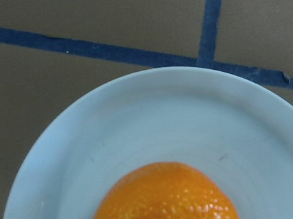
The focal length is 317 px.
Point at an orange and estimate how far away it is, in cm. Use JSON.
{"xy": [168, 205], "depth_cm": 14.7}
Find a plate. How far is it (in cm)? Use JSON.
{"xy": [206, 112], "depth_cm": 18.4}
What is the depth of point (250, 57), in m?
0.19
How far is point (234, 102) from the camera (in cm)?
18.0
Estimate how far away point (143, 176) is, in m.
0.16
